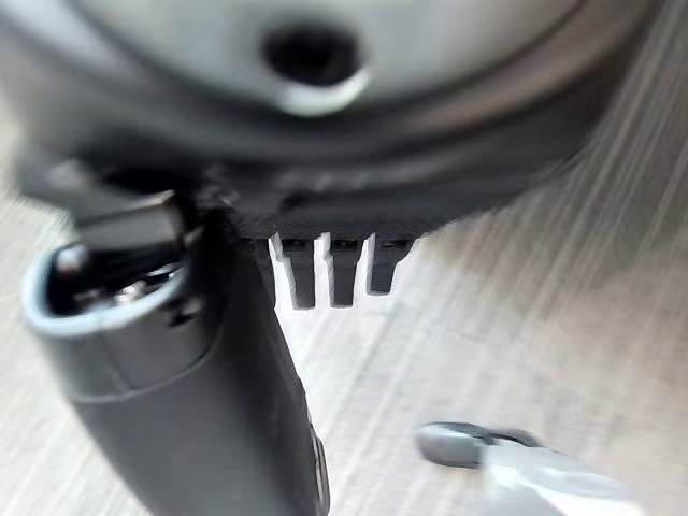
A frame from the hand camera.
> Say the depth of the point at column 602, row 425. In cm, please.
approx. 54.1 cm
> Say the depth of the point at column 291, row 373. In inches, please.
approx. 3.0 in
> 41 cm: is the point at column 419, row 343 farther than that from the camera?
yes
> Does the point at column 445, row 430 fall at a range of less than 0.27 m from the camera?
no
